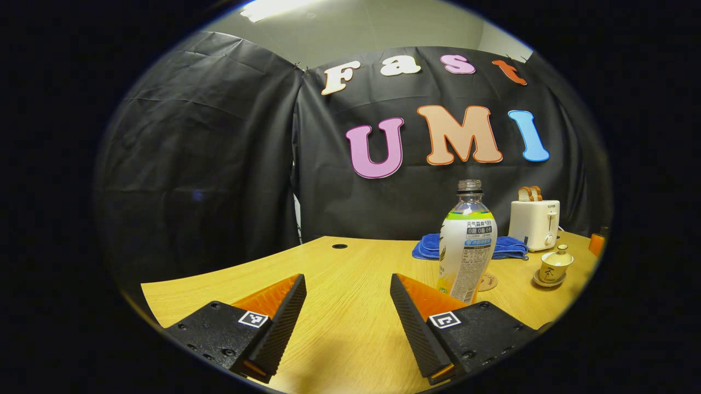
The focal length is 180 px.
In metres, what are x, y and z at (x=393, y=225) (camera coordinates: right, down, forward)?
(0.190, 0.134, 0.800)

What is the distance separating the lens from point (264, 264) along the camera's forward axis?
0.425 meters

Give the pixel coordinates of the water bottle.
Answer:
[466,248]

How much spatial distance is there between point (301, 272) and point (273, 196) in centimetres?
51.2

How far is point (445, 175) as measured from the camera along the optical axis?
2.258 ft

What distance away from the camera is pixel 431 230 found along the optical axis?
0.734 m

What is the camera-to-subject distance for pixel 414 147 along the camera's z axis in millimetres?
729

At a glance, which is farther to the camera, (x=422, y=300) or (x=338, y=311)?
(x=338, y=311)

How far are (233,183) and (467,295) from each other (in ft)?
2.670

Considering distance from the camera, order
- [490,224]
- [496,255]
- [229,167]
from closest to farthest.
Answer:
[490,224] < [496,255] < [229,167]

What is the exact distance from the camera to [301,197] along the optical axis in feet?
2.823

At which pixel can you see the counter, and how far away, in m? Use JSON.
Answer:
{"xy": [339, 306], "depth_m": 0.240}

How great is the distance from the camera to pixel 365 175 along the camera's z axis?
2.765 ft

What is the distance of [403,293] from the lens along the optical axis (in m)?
0.106

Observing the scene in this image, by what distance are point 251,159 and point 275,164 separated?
0.131 meters

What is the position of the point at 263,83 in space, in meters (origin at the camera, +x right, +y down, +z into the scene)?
(-0.510, -0.755, 0.684)

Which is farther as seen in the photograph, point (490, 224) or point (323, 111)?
point (323, 111)

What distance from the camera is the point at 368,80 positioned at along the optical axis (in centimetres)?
81.8

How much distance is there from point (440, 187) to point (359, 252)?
467 mm
